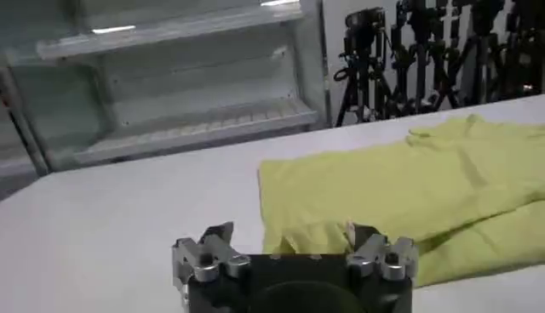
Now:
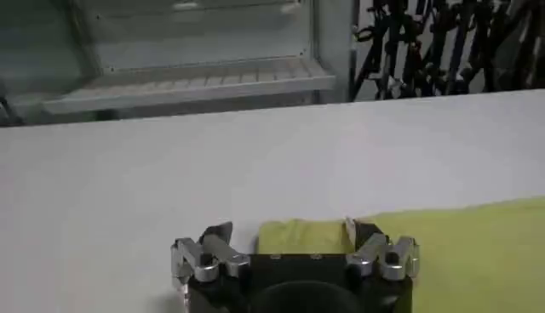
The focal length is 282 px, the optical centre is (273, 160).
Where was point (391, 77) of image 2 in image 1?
[366, 108]
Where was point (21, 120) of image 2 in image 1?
[55, 169]
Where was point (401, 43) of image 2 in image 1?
[370, 80]
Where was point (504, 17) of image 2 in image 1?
[455, 51]
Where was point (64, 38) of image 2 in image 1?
[87, 101]
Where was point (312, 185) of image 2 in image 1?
[288, 185]
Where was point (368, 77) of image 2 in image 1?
[349, 110]
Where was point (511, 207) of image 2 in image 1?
[415, 184]
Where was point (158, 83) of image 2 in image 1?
[168, 130]
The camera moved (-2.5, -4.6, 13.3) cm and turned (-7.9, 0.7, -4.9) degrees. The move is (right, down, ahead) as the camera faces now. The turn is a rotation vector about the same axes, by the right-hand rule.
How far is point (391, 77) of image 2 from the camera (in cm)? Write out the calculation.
Match in image 1: (366, 108)
Lens distortion: small
Without the rotation = (366, 108) rotated by (7.9, -0.7, 4.9) degrees = (371, 75)
Parallax in x = 371 - 391 = -20 px
Pixels from centre = 371 - 273 = 98 px
Depth = (focal length × move right - pixels from centre × move ahead) / parallax = (282 × (-2.5) - 98 × 13.3) / (-20) = (-705 - 1303.4) / (-20) = -2008.4 / (-20) = 100.4 cm
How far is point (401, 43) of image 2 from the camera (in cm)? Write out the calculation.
Match in image 1: (370, 80)
Lens distortion: small
Without the rotation = (370, 80) rotated by (7.9, -0.7, 4.9) degrees = (379, 46)
Parallax in x = 379 - 401 = -22 px
Pixels from centre = 379 - 273 = 106 px
Depth = (focal length × move right - pixels from centre × move ahead) / parallax = (282 × (-2.5) - 106 × 13.3) / (-22) = (-705 - 1409.8) / (-22) = -2114.8 / (-22) = 96.1 cm
